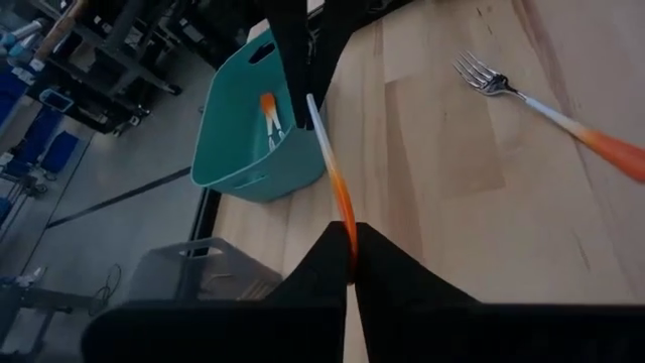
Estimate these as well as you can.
Advance the TCP 7 centimetres along its approach direction: would it remain short of the silver fork at pixel x=623, y=154? (yes/no)
yes

Relative to the gripper's current aim, how far over and up or down is the silver fork at pixel x=623, y=154? (in centimetres)
right: 17.4, up: 0.4

